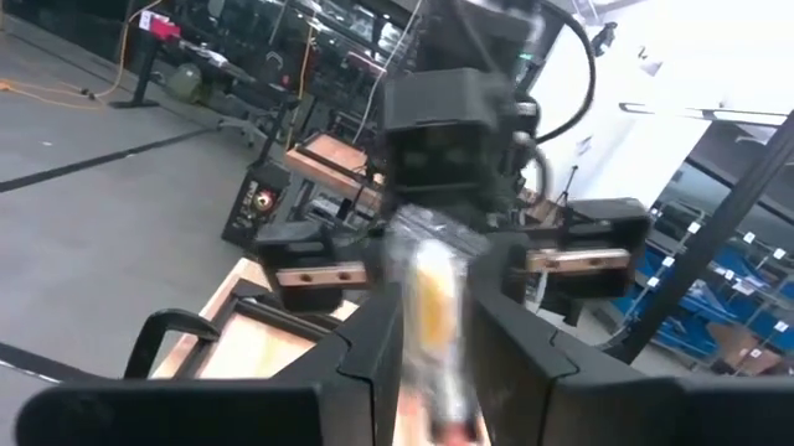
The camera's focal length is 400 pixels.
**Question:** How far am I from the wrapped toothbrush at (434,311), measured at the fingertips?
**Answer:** 0.5 cm

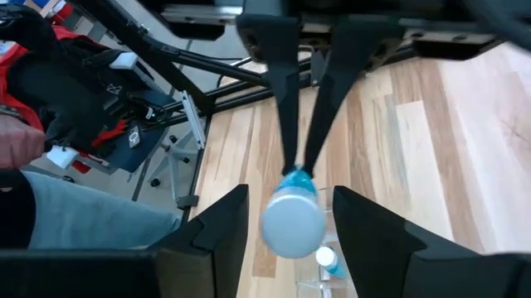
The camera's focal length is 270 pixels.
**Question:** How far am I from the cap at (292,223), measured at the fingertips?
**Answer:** 2.3 cm

